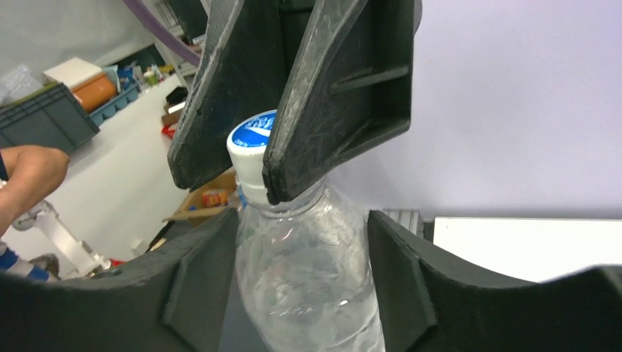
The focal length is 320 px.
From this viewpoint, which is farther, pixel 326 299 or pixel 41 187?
pixel 41 187

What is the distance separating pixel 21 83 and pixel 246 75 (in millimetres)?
2533

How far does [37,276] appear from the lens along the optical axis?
34.85 inches

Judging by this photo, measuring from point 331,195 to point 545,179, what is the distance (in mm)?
687

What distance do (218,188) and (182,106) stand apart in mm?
1195

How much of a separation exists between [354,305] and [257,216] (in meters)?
0.058

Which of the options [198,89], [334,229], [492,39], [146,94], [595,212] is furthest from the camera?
[146,94]

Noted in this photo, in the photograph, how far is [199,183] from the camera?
104 mm

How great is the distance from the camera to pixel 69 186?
1982mm

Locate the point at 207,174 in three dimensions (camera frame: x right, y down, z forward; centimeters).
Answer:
(-3.4, 0.0, 10.7)

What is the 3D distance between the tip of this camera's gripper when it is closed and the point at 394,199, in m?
0.704

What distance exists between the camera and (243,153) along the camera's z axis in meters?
0.097

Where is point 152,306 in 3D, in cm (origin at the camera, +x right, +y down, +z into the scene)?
(-3.1, 2.6, 6.3)

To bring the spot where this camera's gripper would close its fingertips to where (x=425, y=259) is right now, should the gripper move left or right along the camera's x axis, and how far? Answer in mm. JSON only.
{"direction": "right", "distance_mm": 34}

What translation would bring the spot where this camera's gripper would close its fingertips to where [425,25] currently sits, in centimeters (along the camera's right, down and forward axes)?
(19.8, -27.0, 38.1)

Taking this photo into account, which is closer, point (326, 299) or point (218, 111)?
point (218, 111)

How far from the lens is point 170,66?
2.845 m

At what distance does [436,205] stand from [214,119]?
762 millimetres

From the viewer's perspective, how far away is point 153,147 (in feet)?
8.239

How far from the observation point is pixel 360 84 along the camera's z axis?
0.367ft

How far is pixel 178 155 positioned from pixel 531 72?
611 mm

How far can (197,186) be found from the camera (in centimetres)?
10.3

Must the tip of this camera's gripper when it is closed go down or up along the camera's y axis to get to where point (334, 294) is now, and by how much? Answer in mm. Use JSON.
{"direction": "down", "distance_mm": 31}

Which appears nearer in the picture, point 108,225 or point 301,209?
point 301,209

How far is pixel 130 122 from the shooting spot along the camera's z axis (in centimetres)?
236.0

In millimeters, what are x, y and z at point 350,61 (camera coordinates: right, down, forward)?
(15, -40, 112)

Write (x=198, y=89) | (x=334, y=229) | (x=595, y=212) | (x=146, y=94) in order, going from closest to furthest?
(x=198, y=89)
(x=334, y=229)
(x=595, y=212)
(x=146, y=94)
